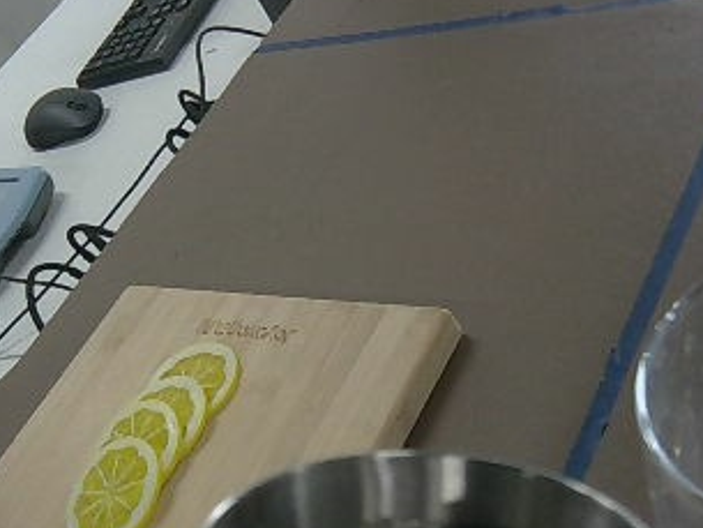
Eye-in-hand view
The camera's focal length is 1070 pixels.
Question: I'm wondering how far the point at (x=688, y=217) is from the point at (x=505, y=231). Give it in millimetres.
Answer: 92 millimetres.

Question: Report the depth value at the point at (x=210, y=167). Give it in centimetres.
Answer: 74.1 centimetres.

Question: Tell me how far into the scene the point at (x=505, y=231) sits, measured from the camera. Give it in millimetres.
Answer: 544 millimetres.

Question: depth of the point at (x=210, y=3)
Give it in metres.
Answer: 1.221 metres.

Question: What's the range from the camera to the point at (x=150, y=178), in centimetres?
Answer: 99.1 centimetres.

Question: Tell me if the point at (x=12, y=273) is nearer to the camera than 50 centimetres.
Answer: No.

